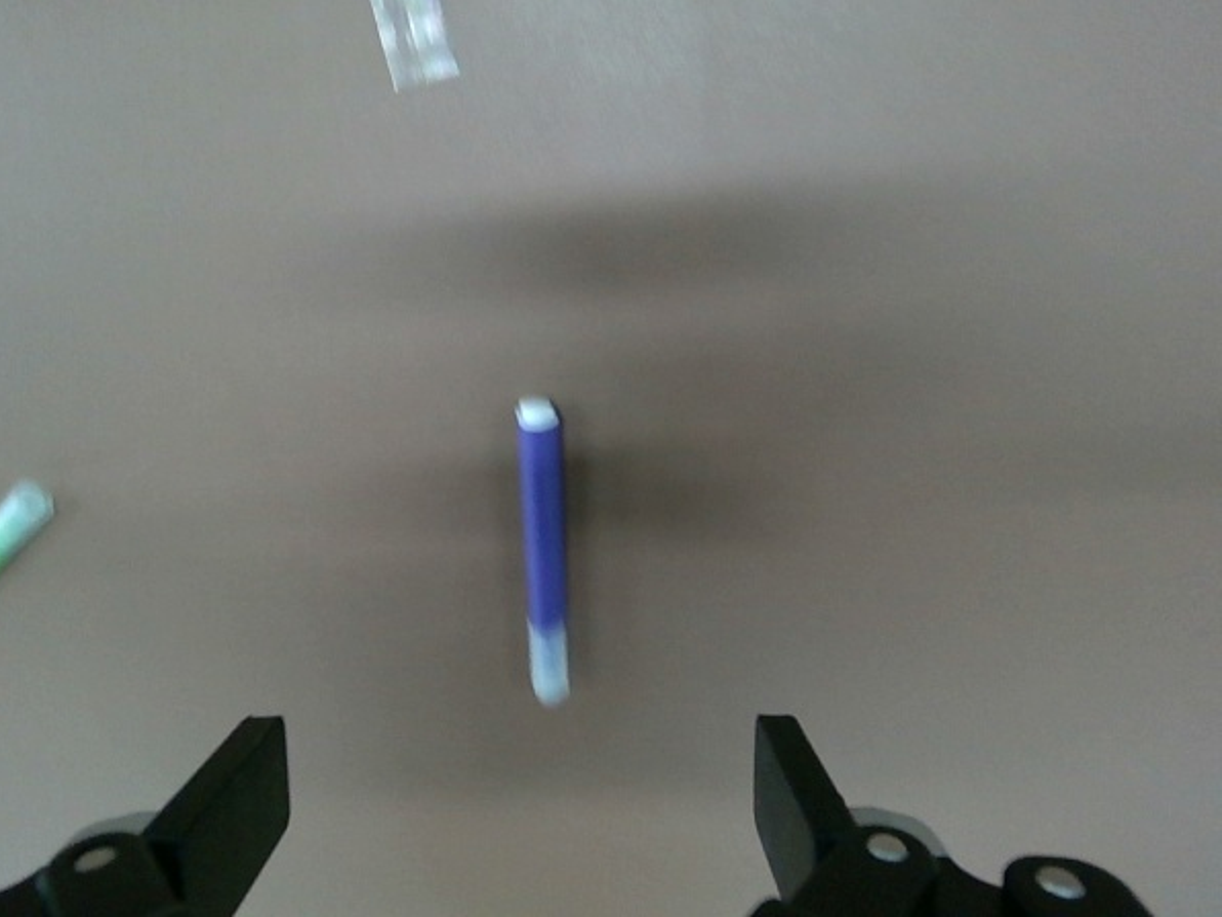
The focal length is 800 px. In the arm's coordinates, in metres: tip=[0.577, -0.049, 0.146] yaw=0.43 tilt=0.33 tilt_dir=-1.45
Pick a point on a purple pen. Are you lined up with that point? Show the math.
Purple pen: at (536, 415)
Where the gripper would land: (585, 437)
Gap right in the image ≈ -0.018 m
Gap up in the image ≈ 0.011 m
Image right, in the arm's axes = (cos(yaw), sin(yaw)) = (cos(0.43), sin(0.43)) = (0.909, 0.417)
Image up, in the arm's axes = (-sin(yaw), cos(yaw)) = (-0.417, 0.909)
Move = gap right × image right + gap up × image up = -0.018 × (0.909, 0.417) + 0.011 × (-0.417, 0.909) = (-0.021, 0.002) m
New position = tip + move = (0.577, -0.049) + (-0.021, 0.002) = (0.556, -0.047) m
Distance to move = √((-0.021)² + 0.002²) = 0.021 m
Lined up (within 0.02 m)? 0.021 ≥ 0.02, so no
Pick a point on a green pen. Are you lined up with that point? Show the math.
Green pen: at (21, 515)
Where the gripper would land: (585, 437)
Gap right in the image ≈ -0.243 m
Gap up in the image ≈ -0.039 m
Image right, in the arm's axes = (cos(yaw), sin(yaw)) = (cos(0.43), sin(0.43)) = (0.909, 0.417)
Image up, in the arm's axes = (-sin(yaw), cos(yaw)) = (-0.417, 0.909)
Move = gap right × image right + gap up × image up = -0.243 × (0.909, 0.417) + (-0.039) × (-0.417, 0.909) = (-0.205, -0.137) m
New position = tip + move = (0.577, -0.049) + (-0.205, -0.137) = (0.372, -0.186) m
Distance to move = √((-0.205)² + (-0.137)²) = 0.247 m
Lined up (within 0.02 m)? 0.247 ≥ 0.02, so no
